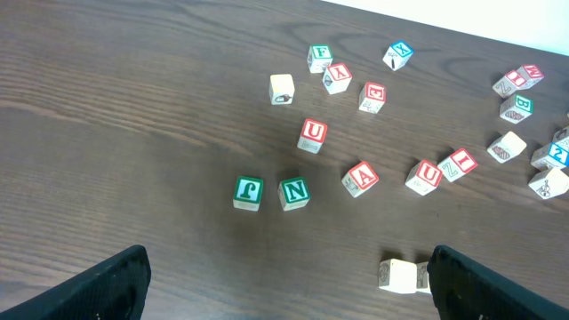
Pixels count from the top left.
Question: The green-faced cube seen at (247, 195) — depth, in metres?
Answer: It's 0.328 metres away.

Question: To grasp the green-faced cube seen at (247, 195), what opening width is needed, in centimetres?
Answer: I'd say 3.0 centimetres.

